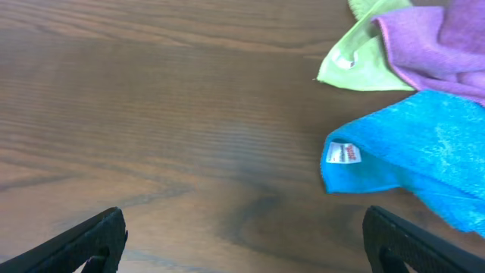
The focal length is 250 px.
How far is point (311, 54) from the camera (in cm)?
31.4
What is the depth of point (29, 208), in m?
0.215
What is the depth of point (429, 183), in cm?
20.8
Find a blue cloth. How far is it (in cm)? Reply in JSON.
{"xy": [418, 139], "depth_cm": 22.9}
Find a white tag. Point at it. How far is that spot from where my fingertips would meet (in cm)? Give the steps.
Where the fingertips would meet: at (239, 225), depth: about 9.5 cm
White tag: at (344, 152), depth: about 23.4 cm
Ahead = object depth - fingertip depth = 23.4 - 9.5 = 13.9 cm
Right of the fingertips: about 9.9 cm
Down from the fingertips: about -1.8 cm
Straight-line distance = sqrt(ahead^2 + right^2 + down^2) = sqrt(13.9^2 + 9.9^2 + (-1.8)^2) = 17.2 cm
